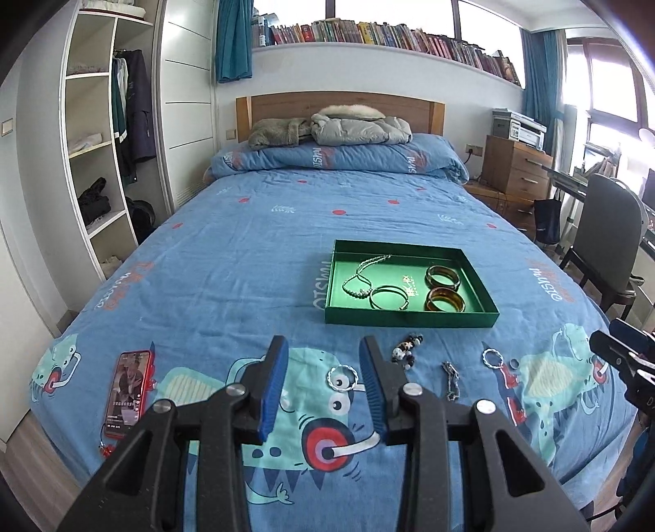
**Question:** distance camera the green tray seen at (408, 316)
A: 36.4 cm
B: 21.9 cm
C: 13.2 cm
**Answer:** A: 36.4 cm

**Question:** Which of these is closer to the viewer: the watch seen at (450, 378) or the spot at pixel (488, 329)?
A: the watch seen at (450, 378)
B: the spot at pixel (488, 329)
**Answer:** A: the watch seen at (450, 378)

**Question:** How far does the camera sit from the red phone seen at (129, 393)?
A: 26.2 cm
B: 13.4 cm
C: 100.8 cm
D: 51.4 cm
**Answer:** A: 26.2 cm

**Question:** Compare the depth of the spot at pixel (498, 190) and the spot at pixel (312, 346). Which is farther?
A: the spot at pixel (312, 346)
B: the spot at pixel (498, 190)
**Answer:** B: the spot at pixel (498, 190)

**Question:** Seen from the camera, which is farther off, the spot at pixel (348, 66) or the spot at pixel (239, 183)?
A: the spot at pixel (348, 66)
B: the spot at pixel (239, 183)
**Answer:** A: the spot at pixel (348, 66)

